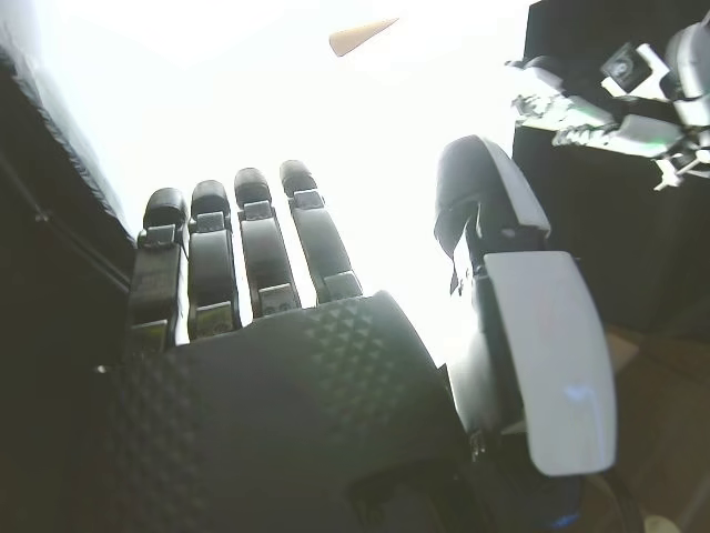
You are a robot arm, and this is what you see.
(1) What's the camera's distance to pixel (122, 271)? A rough figure will do. Tell me briefly.
Solution: Approximately 334 millimeters.
(2) How far away from the viewer does pixel (122, 265) sit? A rough figure will do. Tell me briefly.
Solution: Pixel (122, 265) sits about 334 millimeters away.
(3) Q: distance between pixel (122, 265) and pixel (122, 271)? A rough figure will do. Tell me briefly.
Solution: ~5 millimeters
